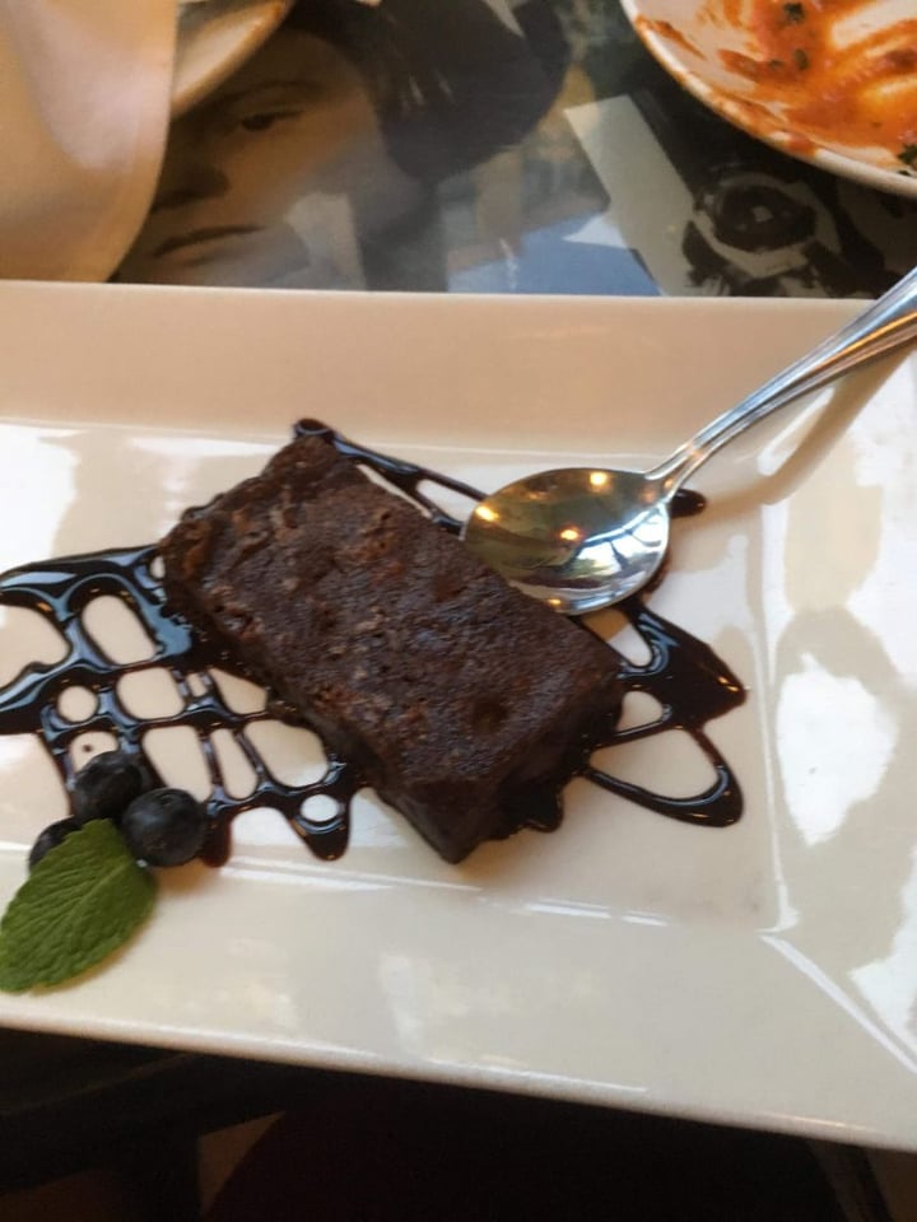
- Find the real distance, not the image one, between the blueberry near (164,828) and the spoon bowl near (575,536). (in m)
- 0.106m
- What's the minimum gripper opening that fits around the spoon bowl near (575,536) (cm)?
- 4.3cm
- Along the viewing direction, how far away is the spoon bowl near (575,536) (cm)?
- 32.8cm
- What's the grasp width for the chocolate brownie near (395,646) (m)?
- 0.047m
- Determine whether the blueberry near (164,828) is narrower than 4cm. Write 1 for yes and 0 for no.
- 1
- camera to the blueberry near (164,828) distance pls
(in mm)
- 287mm
